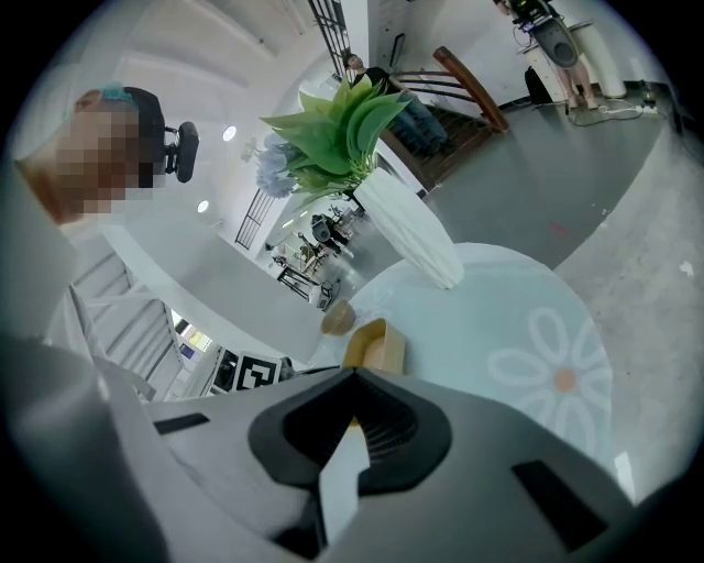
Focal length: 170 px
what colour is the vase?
the vase is white.
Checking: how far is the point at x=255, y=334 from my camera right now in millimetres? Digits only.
429
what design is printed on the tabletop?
a big flower with outlined petals
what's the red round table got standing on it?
the round table top is pale blue, not red
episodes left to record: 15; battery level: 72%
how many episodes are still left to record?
15 episodes
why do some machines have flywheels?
a flywheel stores rotational energy, which helps keep the machine's speed steady.
